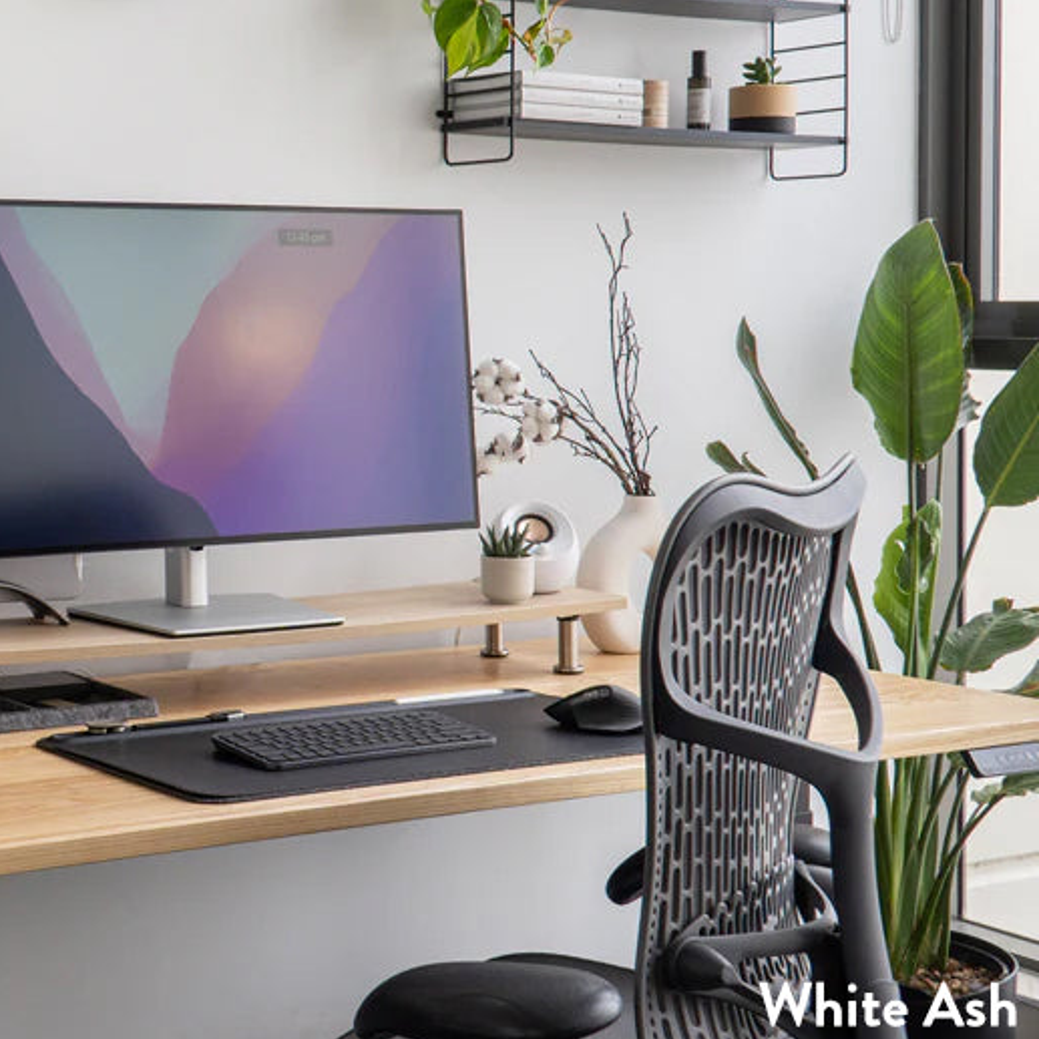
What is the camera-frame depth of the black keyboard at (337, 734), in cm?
195.4
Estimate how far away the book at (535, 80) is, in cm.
266.2
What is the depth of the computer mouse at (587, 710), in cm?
208.2
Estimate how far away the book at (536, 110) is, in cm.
265.7
